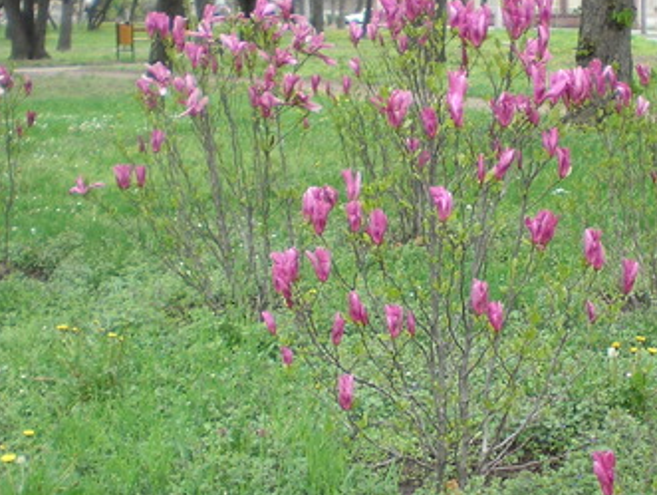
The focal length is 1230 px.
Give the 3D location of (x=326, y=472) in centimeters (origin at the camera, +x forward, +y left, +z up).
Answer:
(382, 1, -69)

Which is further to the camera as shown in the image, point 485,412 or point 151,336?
point 151,336

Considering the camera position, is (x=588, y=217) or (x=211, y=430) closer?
(x=211, y=430)

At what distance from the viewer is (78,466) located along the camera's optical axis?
4.19 meters

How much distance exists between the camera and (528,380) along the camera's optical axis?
418 cm

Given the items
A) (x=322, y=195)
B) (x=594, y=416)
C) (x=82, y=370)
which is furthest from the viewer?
(x=82, y=370)

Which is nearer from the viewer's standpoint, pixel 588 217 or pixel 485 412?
pixel 485 412

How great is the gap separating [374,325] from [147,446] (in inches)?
41.1

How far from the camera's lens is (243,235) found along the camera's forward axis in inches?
260

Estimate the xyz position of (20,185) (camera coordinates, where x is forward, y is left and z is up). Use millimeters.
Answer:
(9115, 2175, 433)

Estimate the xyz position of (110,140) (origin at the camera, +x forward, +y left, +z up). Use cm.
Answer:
(1184, 201, 99)

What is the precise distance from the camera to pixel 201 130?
5994 millimetres

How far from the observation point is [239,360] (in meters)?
5.13

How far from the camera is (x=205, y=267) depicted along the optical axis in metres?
6.34

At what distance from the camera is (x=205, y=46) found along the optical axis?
5.95 meters

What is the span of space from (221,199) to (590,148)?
3.76 metres

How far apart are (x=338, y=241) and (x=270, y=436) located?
9.28 feet

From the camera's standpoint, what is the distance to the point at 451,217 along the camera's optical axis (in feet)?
10.8

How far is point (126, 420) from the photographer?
14.8 ft

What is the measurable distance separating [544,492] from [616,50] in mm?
7019

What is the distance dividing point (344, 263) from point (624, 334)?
1.91 metres

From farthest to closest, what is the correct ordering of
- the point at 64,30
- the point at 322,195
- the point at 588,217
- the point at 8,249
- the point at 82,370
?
1. the point at 64,30
2. the point at 8,249
3. the point at 588,217
4. the point at 82,370
5. the point at 322,195

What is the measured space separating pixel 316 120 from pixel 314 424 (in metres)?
8.76
